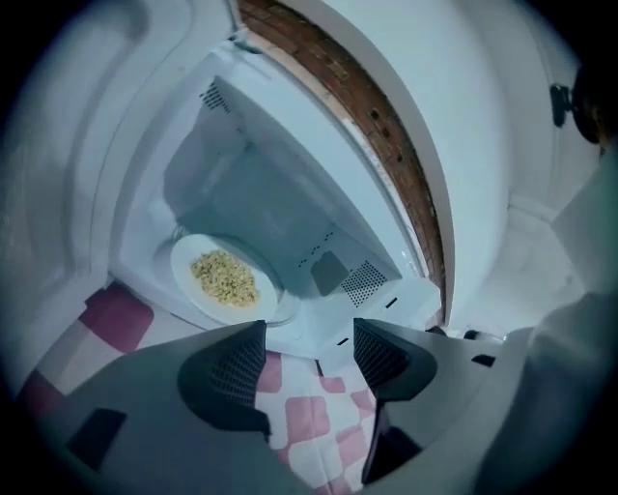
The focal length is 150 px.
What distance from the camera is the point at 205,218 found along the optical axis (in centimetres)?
26.2

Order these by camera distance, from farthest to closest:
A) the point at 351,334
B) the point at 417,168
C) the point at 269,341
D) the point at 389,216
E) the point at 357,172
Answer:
the point at 417,168, the point at 351,334, the point at 269,341, the point at 389,216, the point at 357,172

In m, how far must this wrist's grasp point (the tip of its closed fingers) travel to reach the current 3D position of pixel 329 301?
0.162

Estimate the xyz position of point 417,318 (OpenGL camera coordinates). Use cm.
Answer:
(17.7, -11.5, -19.3)

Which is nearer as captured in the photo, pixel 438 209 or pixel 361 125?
pixel 361 125

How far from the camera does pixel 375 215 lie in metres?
0.123

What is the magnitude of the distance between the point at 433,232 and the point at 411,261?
0.824 m

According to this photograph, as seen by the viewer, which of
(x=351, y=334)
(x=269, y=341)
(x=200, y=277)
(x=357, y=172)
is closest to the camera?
(x=357, y=172)

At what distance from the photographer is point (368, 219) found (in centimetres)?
12.3

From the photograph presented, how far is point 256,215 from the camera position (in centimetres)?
33.0

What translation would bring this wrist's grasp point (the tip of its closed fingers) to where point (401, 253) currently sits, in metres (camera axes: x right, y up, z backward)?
(0.099, 0.047, -0.044)

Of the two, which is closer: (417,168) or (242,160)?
(242,160)

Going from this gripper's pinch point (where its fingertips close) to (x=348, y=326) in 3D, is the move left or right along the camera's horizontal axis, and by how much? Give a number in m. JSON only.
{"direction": "right", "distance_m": 0.052}

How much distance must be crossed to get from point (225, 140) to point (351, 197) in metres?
0.227

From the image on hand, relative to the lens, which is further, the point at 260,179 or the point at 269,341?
the point at 260,179

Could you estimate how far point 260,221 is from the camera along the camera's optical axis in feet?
1.116

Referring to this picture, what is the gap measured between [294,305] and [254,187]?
268 millimetres

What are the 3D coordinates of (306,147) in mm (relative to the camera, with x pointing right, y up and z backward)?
(-2, 69, -88)

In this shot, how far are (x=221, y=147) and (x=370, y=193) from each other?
0.244 metres

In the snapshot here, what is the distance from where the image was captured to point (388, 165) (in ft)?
1.573

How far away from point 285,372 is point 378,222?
24.0 centimetres

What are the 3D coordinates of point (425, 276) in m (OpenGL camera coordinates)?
(0.192, -0.047, -0.202)

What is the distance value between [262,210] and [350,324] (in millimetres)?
298

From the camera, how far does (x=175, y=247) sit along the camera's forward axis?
147 mm

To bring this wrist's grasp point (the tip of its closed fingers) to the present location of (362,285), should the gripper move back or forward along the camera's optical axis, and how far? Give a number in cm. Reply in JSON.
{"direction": "forward", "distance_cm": 12.0}

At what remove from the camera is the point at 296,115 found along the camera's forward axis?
0.250ft

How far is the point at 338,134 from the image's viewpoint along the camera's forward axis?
8.7 centimetres
